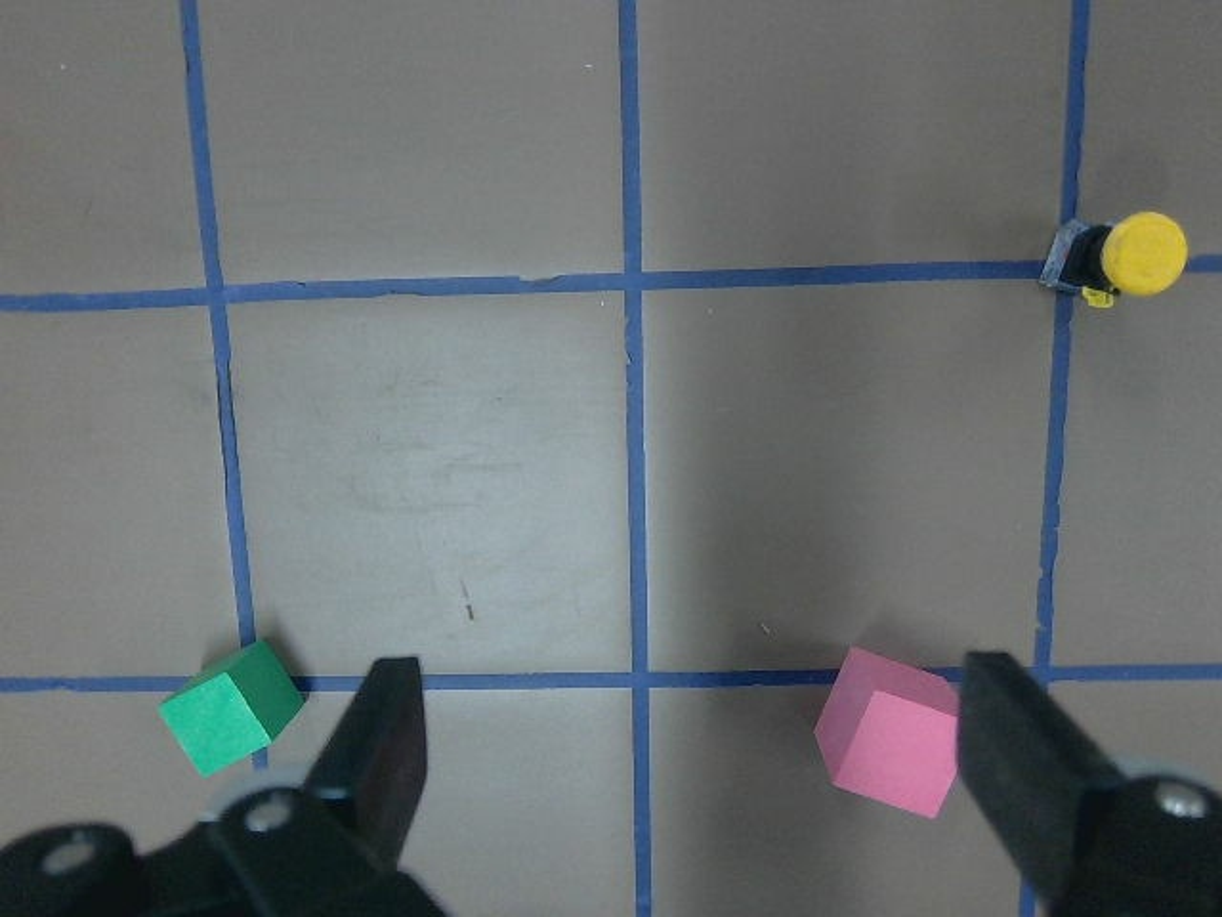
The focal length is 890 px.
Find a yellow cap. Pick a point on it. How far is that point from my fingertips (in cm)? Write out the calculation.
Where the fingertips would meet: pixel (690, 671), depth ~ 15.9 cm
Yellow cap: pixel (1148, 247), depth ~ 41.1 cm
Ahead = object depth - fingertip depth = 41.1 - 15.9 = 25.2 cm
Right of the fingertips ~ 23.0 cm
Down from the fingertips ~ -13.5 cm
Total distance = sqrt(ahead**2 + right**2 + down**2) = sqrt(25.2**2 + 23.0**2 + (-13.5)**2) = 36.7 cm
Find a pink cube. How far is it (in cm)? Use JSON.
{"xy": [884, 730], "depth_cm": 46.8}
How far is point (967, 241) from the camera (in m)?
0.49
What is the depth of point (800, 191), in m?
0.49
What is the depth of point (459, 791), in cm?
55.6
